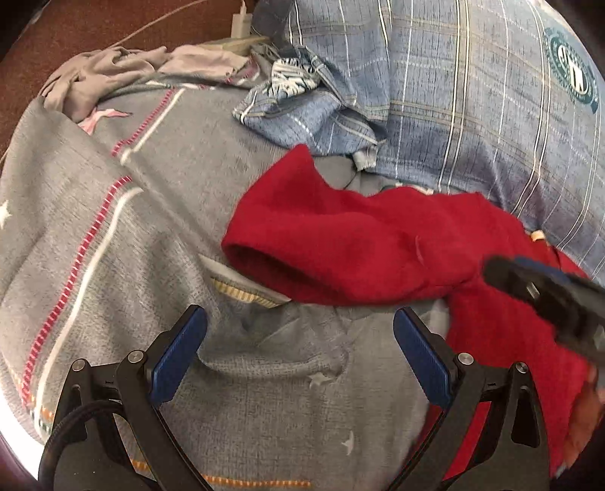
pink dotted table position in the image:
No pink dotted table in this image.
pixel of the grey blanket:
(125, 245)
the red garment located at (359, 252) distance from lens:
15 cm.
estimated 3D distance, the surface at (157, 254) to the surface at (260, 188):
8 cm.
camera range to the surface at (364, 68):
23 cm.
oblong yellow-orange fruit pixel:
No oblong yellow-orange fruit visible.
